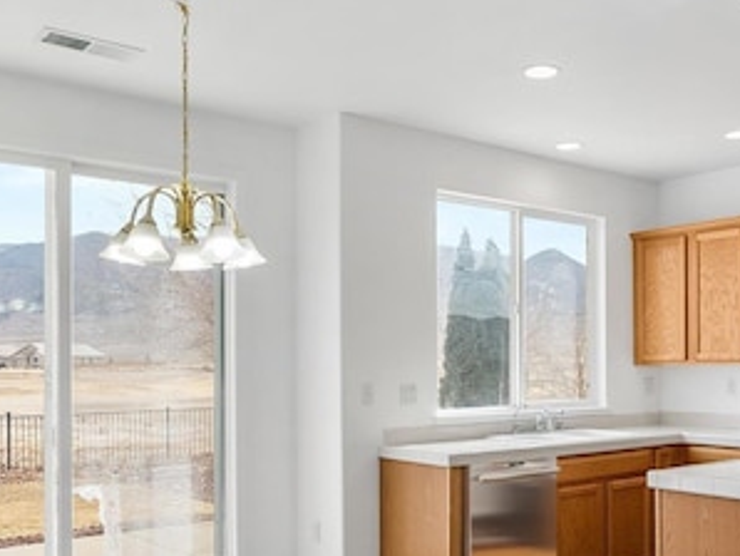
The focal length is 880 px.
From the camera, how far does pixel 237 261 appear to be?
3.05 meters

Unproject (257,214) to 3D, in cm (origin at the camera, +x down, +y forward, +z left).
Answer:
(-34, 508, 61)

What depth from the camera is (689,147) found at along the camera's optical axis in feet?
18.1

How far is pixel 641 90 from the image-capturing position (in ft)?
14.4

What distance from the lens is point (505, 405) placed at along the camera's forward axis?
5653mm

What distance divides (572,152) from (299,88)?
6.71 feet

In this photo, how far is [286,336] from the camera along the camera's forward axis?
5099mm

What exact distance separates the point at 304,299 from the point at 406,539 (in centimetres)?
148

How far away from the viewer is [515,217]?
19.1 feet

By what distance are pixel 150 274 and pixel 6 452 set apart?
1.13 m

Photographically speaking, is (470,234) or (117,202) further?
(470,234)

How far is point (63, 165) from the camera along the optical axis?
4.57 m

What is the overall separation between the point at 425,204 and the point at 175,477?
2074 millimetres

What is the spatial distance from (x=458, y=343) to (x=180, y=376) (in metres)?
1.70

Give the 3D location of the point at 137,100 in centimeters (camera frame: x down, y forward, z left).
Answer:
(-89, 478, 116)

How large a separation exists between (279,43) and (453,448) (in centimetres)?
217

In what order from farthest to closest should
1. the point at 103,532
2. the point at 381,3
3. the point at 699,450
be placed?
the point at 699,450, the point at 103,532, the point at 381,3

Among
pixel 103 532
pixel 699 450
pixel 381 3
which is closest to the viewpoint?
pixel 381 3

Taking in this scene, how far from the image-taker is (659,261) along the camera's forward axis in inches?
241

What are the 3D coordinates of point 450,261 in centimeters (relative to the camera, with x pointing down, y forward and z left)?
(-9, 552, -52)

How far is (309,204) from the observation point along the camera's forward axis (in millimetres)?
5119

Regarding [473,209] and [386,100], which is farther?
[473,209]

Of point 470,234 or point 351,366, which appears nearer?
point 351,366
